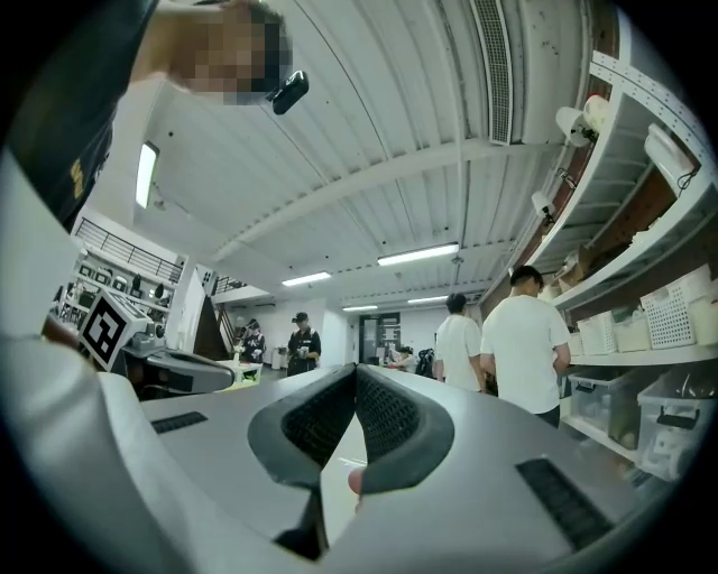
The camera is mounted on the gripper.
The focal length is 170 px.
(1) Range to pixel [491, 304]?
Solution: 4.037 m or so.
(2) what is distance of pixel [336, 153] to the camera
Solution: Roughly 1.430 m.
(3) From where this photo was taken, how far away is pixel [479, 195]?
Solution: Estimated at 1.751 m.
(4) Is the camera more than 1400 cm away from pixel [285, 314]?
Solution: no
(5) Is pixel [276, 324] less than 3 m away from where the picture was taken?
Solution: no
